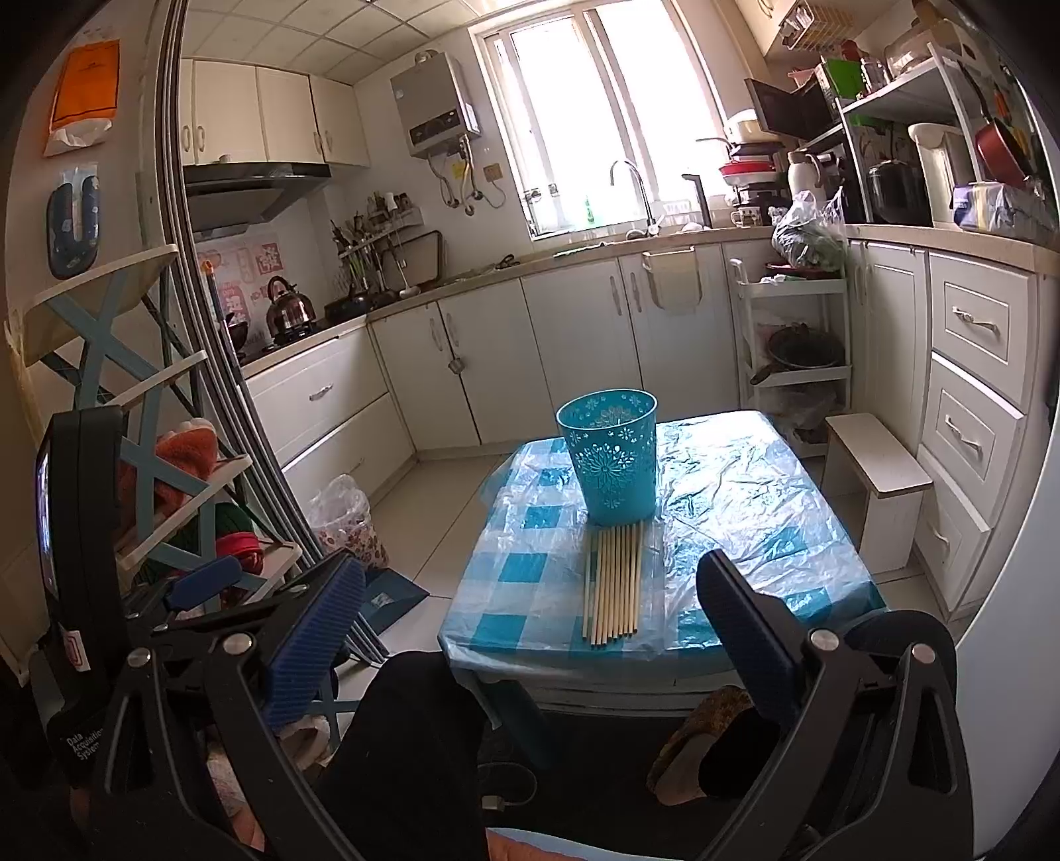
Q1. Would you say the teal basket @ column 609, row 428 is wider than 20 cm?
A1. no

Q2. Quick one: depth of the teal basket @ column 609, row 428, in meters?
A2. 0.473 m

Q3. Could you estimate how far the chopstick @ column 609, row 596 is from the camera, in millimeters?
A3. 432 mm

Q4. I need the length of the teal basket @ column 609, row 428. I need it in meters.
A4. 0.192 m

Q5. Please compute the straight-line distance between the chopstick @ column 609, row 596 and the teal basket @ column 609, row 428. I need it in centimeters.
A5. 19.4 cm

